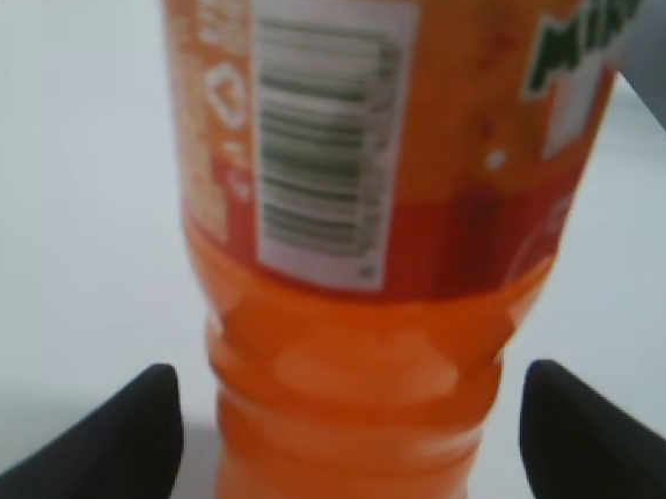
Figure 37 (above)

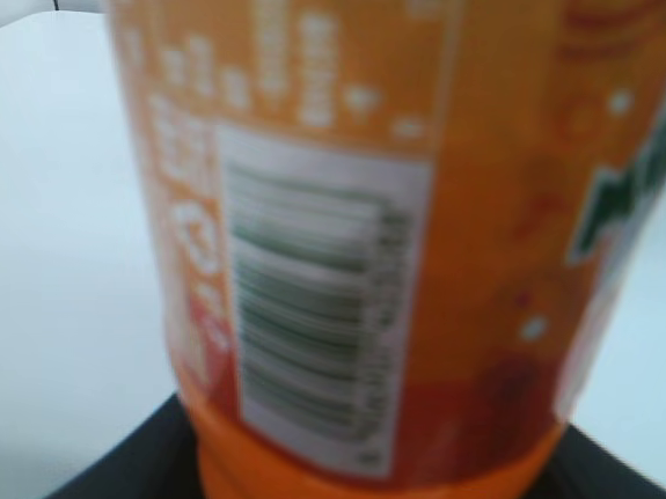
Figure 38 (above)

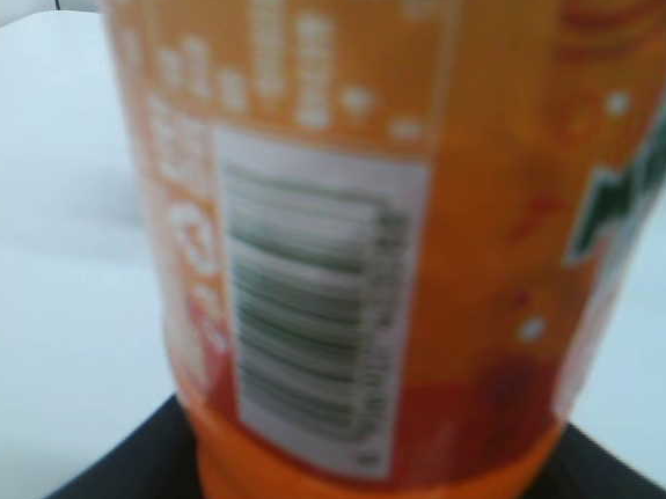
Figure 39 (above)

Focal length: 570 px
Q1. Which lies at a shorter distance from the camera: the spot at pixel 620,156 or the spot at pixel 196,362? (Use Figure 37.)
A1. When the spot at pixel 620,156 and the spot at pixel 196,362 are compared by distance to the camera, the closer is the spot at pixel 196,362.

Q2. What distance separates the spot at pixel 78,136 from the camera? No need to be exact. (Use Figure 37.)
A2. From the lens, the spot at pixel 78,136 is about 337 mm away.

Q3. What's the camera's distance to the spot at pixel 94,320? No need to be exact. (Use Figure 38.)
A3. Measured from the camera, the spot at pixel 94,320 is 245 mm away.

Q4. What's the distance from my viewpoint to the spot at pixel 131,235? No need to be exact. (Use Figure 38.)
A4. From where the picture was taken, the spot at pixel 131,235 is about 292 mm away.

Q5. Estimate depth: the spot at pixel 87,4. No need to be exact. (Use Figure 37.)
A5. The estimated depth of the spot at pixel 87,4 from the camera is 495 mm.

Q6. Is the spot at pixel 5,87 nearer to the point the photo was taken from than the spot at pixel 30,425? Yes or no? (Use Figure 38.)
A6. no

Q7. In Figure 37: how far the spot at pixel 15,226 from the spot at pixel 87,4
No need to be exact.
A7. The estimated distance from the spot at pixel 87,4 to the spot at pixel 15,226 is 306 mm.

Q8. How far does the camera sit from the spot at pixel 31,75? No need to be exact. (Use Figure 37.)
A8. The spot at pixel 31,75 sits 386 mm from the camera.

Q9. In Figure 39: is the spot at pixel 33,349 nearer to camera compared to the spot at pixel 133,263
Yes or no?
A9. yes

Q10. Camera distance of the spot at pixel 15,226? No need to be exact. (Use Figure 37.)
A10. The range from the camera to the spot at pixel 15,226 is 273 mm.

